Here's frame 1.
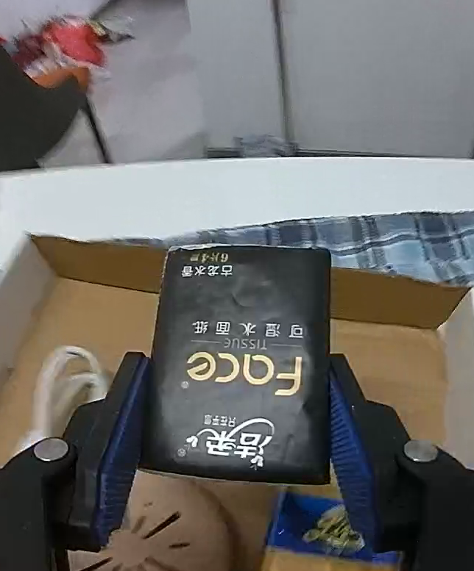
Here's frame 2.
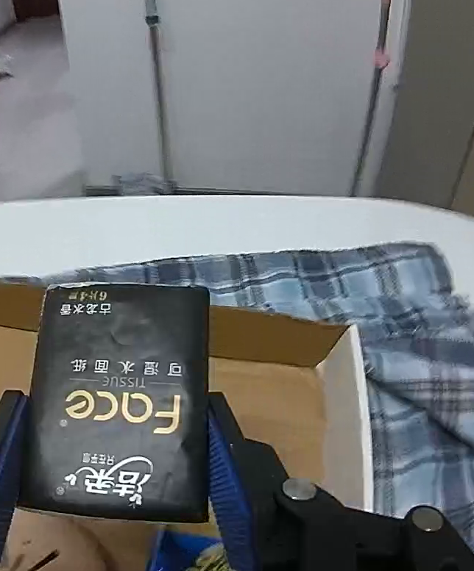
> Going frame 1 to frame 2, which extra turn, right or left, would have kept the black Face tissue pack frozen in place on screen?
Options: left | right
left
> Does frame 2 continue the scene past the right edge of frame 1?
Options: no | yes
yes
